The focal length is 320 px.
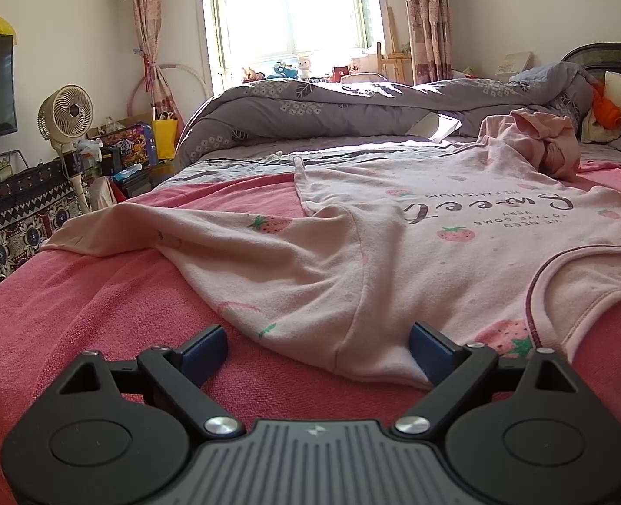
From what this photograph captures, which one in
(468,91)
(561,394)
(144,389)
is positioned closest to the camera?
(561,394)

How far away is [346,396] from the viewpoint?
0.379 feet

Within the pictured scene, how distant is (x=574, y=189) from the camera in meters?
0.329

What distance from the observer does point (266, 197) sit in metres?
0.420

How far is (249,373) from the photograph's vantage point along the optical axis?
0.129m

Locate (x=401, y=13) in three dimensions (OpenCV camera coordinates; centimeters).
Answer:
(71.5, -192.9, 201.7)

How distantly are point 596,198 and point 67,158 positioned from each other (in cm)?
171.8

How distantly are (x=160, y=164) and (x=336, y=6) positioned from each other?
7.571ft

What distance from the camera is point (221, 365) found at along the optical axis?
0.441ft

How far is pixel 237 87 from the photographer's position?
103.6 cm

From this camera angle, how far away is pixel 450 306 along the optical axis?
154 millimetres

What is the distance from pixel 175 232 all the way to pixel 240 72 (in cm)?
313.0

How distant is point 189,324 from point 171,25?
9.087ft

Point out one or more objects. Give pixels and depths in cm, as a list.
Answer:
- crumpled pink garment (548, 144): 44.3 cm
- fan (65, 118): 98.9 cm
- rolled grey quilt (361, 105): 100.9 cm
- pink blanket (100, 319): 16.8 cm

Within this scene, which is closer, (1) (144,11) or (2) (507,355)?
(2) (507,355)

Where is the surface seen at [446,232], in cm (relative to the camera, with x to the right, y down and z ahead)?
(10.6, -1.6, 23.9)

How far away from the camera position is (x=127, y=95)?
2114mm

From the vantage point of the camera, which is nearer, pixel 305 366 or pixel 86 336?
pixel 305 366
